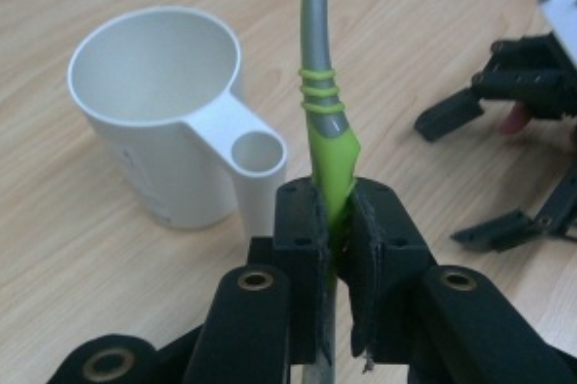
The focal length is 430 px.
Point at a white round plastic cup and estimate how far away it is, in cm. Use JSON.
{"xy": [151, 100], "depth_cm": 23.6}
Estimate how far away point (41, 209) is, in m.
0.256
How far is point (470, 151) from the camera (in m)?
0.287
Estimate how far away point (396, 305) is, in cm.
8.0
